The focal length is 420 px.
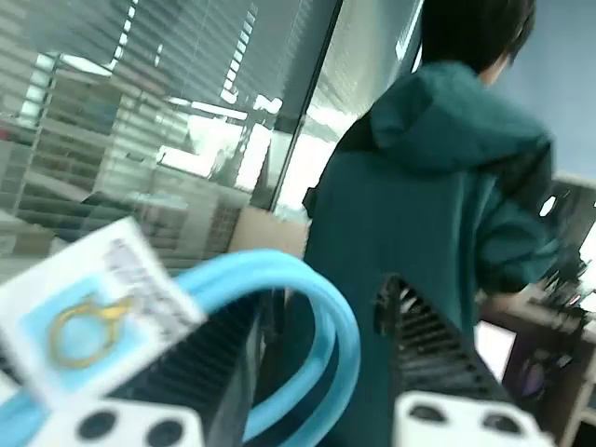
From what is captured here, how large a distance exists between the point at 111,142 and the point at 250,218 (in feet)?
1.529

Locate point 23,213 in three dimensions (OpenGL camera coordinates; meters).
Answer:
(-0.517, 0.018, -0.766)

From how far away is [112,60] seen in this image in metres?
0.837

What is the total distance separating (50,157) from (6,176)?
0.268 feet

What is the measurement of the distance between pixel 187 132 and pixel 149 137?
0.108 meters

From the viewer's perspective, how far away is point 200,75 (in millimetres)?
1027

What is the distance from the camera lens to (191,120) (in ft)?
3.382

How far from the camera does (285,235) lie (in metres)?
1.395

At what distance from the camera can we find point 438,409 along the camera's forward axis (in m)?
0.078

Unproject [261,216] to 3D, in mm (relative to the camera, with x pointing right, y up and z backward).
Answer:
(-143, 22, -1281)

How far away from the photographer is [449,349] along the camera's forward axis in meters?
0.095

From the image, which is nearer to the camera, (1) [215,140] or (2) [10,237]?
(2) [10,237]

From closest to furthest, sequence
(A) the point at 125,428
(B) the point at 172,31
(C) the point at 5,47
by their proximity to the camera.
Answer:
(A) the point at 125,428 < (C) the point at 5,47 < (B) the point at 172,31

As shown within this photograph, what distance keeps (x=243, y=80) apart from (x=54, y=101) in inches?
19.97

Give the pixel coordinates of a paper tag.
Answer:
(94, 298)

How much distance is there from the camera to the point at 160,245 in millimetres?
1035

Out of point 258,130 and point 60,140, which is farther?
point 258,130

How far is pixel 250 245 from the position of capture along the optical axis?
126.1 centimetres
